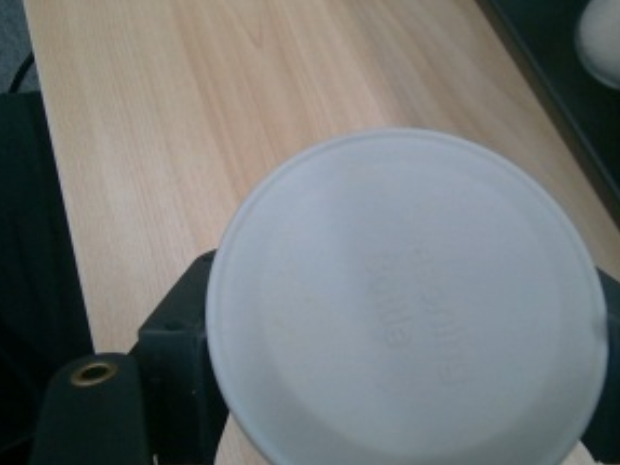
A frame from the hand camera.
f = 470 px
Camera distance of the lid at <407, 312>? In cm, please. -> 7.4 centimeters
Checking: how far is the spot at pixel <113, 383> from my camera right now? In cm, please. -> 6.5 centimeters
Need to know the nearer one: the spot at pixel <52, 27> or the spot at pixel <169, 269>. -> the spot at pixel <169, 269>
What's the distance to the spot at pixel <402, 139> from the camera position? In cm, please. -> 8.4 centimeters
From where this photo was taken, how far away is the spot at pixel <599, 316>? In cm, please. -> 7.2 centimeters
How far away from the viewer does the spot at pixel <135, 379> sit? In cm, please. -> 6.6 centimeters
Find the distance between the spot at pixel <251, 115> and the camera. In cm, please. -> 29.2 centimeters
